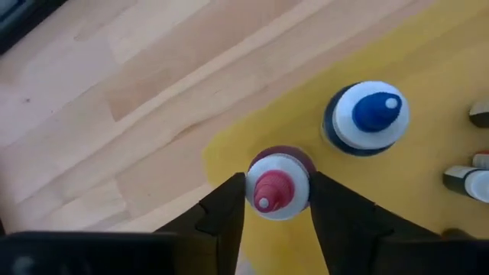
To line up with the gripper, the blue-capped bottle @ (365, 119) should be shifted sideways, as seen in the image, to the left.
From the camera's view, the hand is located, with respect to the yellow tray @ (429, 58), on the left.
toward the blue-capped bottle @ (365, 119), the camera-relative depth direction for the yellow tray @ (429, 58): closer
Sliding the yellow tray @ (429, 58) over to the blue-capped bottle @ (365, 119) would move it in the image in this vertical direction: down.
